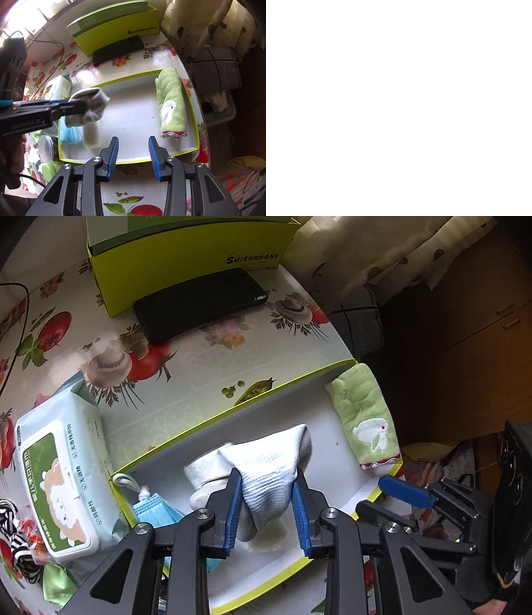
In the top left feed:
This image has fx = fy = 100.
Of the two, the pale roll located at (92, 134) and pixel (193, 64), the farther is pixel (193, 64).
Pixel (95, 56) lies at roughly 27.8 centimetres from the camera.
Comparing pixel (54, 163) with pixel (109, 64), the nearer to the camera is pixel (54, 163).
